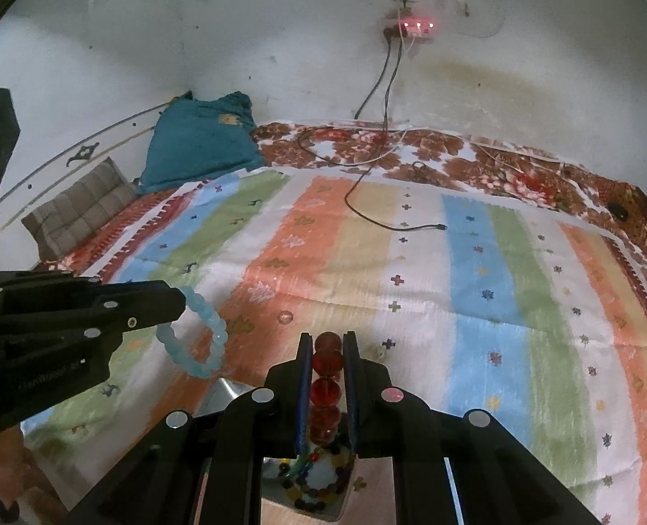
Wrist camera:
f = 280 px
- Looking at this photo, what's the depth of point 414,266? A rough figure will do.
- About 428 millimeters.
- Between point 120,230 and the shallow metal tray near 224,390, what's closest to the camera?
- The shallow metal tray near 224,390.
- For this image, is point 494,75 less than 1100 millimeters away from the camera? Yes or no?
- Yes.
- What is the distance between the camera and point 112,143? A rough figure will do.
- About 740 millimeters.
- Which is farther out, point 201,232 or point 165,302?
- Point 201,232.
